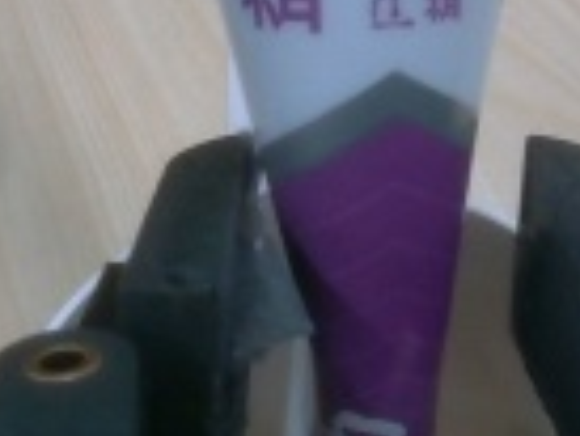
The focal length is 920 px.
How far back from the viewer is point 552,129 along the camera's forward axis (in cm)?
25.3

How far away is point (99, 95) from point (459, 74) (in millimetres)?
213

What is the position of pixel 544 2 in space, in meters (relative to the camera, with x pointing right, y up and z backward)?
(0.080, 0.068, -0.285)

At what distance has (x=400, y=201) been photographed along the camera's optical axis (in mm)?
80

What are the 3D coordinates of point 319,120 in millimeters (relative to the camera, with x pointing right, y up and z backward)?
(3, 8, -78)

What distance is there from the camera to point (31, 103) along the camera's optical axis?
27.5cm

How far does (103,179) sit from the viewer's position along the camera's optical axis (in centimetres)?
25.5

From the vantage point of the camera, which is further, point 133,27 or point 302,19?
point 133,27

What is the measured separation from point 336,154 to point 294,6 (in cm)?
1.3

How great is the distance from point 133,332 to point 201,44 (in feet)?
0.730

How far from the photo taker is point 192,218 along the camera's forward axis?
81 mm

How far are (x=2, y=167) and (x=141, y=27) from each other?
65mm

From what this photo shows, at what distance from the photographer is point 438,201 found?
8.0 cm

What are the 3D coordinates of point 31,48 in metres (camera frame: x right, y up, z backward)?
(-0.082, 0.054, -0.290)

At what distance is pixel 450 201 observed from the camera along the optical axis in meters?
0.080

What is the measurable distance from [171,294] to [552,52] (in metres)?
0.226

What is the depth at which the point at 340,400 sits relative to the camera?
8.8cm

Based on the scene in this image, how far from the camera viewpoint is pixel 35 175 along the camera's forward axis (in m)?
0.258

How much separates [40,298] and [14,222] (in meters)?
0.027
